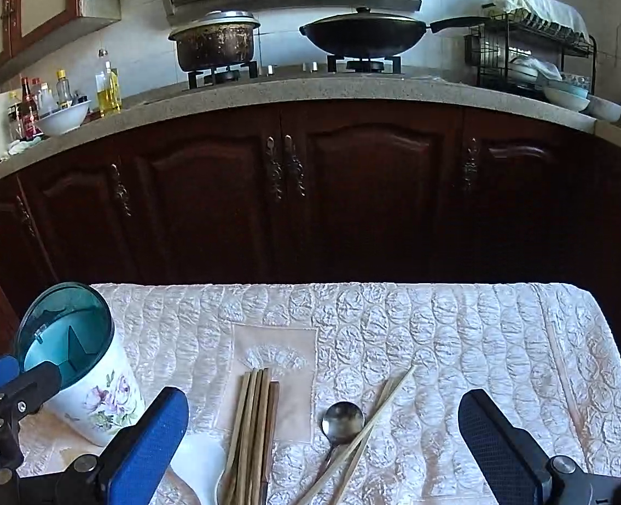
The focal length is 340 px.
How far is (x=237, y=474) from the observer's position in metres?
0.248

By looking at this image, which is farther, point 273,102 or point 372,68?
point 372,68

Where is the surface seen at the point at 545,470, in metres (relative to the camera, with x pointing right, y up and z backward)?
(0.056, -0.049, -0.053)

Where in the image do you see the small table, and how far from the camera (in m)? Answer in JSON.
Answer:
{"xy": [479, 326], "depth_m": 0.347}

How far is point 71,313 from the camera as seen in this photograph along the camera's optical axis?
29.8 cm

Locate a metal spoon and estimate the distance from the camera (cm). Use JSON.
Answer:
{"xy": [342, 422], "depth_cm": 28.1}

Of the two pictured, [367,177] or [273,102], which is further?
[367,177]

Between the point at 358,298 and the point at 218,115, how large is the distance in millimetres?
518

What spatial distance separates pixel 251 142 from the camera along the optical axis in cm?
70.6

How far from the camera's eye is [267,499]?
0.753 feet

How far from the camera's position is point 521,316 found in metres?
0.346

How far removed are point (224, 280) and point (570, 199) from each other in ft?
3.232

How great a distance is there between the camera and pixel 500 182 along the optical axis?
0.718m

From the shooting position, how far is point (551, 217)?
747 mm

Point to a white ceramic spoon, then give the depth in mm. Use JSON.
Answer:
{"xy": [205, 463], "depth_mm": 259}

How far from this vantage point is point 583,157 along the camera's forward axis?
0.648m

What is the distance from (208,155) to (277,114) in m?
0.182

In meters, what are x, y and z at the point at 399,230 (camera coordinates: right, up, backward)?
(0.214, 0.056, -0.799)

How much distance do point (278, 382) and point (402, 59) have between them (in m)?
1.184

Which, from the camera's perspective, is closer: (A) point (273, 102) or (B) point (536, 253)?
(A) point (273, 102)
